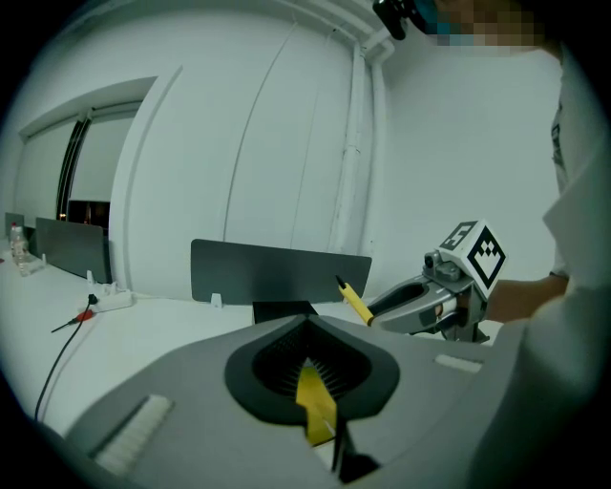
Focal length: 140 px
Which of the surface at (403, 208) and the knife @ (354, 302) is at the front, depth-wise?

the knife @ (354, 302)

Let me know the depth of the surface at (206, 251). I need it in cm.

about 43.7 cm

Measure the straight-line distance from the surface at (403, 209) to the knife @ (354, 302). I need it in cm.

about 90.6 cm

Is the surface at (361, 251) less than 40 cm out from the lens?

no

